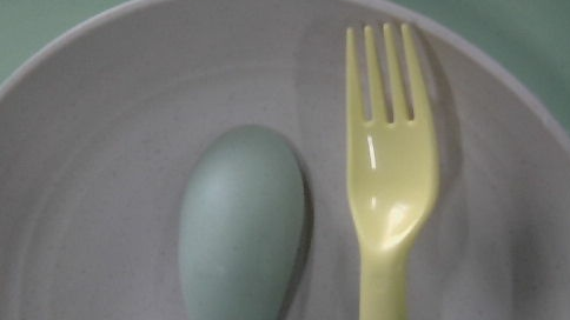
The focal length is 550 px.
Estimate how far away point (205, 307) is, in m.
0.15
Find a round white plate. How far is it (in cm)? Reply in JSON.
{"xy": [80, 182], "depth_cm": 16.0}
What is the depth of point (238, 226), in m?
0.15
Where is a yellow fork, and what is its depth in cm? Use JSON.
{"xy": [389, 182], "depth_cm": 15.0}
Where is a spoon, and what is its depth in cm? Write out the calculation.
Location: (243, 228)
Edge pixels: (179, 265), (299, 277)
Apparent span = √((299 - 179)² + (277 - 265)²) = 121 px
Real span ≈ 3.4 cm
Distance = focal length · real span / apparent span = 550 · 3.4 / 121 = 15.5 cm
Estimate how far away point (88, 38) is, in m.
0.14
